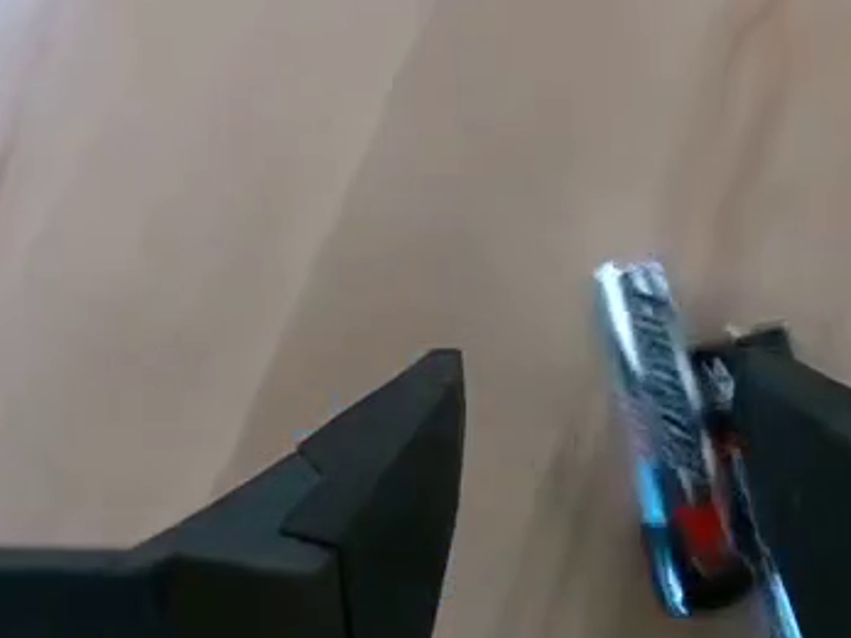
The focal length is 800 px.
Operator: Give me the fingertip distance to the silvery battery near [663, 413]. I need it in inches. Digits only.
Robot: 0.4
